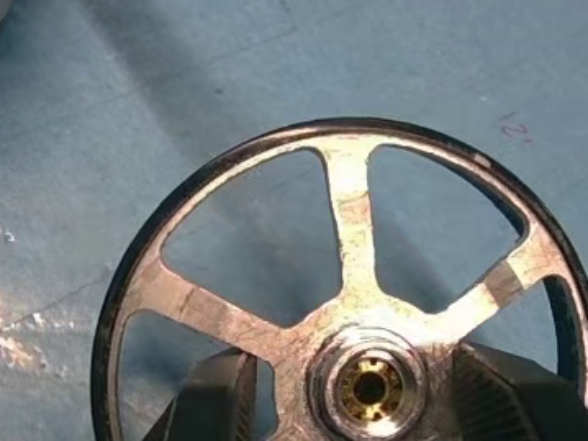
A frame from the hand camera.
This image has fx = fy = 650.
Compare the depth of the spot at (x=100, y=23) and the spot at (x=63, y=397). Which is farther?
The spot at (x=100, y=23)
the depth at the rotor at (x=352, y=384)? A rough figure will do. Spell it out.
Ninety-five millimetres
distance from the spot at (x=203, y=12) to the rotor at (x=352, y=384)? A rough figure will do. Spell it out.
One hundred six millimetres
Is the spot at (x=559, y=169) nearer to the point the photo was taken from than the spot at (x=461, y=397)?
No
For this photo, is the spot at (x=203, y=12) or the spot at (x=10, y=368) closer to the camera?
The spot at (x=10, y=368)
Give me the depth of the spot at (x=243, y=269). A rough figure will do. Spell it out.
One hundred thirty-nine millimetres
